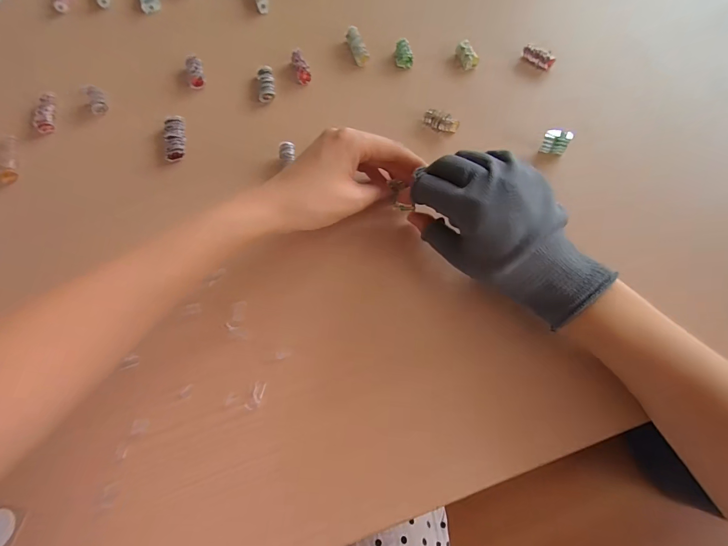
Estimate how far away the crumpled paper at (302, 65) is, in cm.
39.3
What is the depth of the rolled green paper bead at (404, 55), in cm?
39.6
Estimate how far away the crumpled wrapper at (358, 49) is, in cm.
40.4
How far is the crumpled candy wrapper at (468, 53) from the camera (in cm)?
39.7
